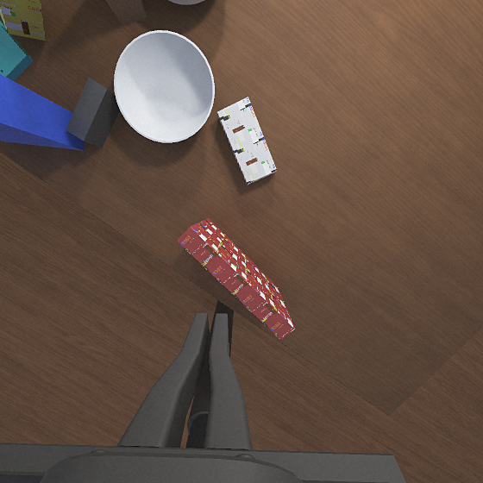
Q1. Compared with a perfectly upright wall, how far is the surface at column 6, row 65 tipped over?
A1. 90°.

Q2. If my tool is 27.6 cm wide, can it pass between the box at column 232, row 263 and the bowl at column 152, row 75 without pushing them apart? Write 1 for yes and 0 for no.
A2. 0

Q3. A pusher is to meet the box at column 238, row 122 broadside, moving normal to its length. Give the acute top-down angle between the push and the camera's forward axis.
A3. 66°.

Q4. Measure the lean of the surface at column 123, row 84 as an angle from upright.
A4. 32°.

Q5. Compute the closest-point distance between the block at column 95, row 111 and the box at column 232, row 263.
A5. 23.1 cm.

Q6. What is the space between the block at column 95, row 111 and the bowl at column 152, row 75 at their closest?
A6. 0.9 cm.

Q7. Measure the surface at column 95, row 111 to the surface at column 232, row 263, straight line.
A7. 33.2 cm.

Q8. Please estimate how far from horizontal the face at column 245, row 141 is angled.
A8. 0°.

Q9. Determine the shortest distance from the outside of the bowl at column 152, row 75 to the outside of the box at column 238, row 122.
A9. 1.3 cm.

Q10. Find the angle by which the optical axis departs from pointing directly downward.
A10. 11°.

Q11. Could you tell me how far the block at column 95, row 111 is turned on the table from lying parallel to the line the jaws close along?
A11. 58°.

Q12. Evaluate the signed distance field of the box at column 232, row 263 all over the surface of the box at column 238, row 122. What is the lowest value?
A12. 9.8 cm.

